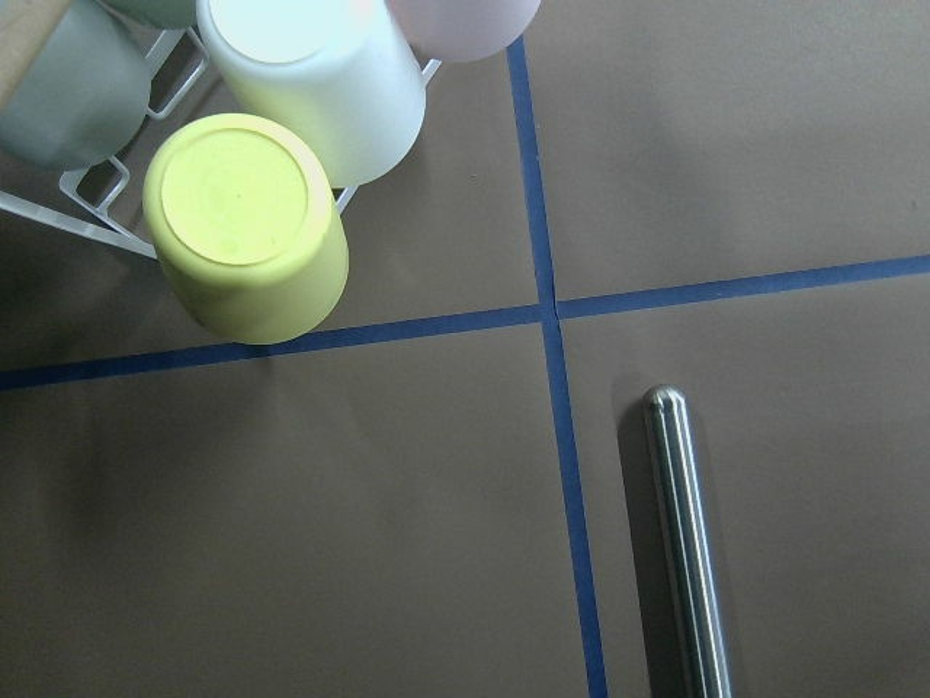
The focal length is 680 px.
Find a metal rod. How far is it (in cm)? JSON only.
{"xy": [666, 406], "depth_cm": 34.6}
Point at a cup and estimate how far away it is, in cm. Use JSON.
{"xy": [243, 221], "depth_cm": 20.9}
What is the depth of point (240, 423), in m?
0.36
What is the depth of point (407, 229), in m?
0.37
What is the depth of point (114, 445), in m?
0.36
